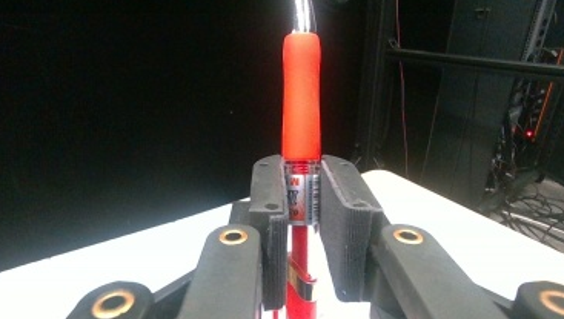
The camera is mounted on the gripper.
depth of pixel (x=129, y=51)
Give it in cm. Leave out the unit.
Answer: 84.7
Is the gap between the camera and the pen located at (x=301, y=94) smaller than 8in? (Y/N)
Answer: Y
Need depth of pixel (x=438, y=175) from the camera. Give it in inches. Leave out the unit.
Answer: 59.0
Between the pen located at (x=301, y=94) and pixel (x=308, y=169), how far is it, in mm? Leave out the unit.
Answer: 20
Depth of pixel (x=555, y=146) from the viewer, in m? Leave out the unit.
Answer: 1.725
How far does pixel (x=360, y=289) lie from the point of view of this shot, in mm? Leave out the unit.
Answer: 75
